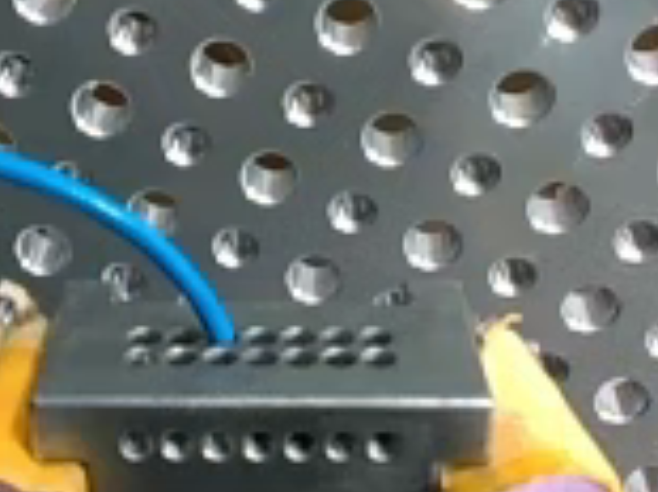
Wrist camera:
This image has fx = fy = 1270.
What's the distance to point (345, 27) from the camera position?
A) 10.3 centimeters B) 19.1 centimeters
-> B)
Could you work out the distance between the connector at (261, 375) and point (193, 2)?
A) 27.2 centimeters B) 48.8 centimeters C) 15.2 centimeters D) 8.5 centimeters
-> D)
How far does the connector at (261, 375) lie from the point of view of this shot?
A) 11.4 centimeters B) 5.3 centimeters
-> A)
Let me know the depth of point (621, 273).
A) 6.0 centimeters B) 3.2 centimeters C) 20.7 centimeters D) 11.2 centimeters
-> C)
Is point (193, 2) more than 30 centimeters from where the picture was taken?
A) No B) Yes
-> A)
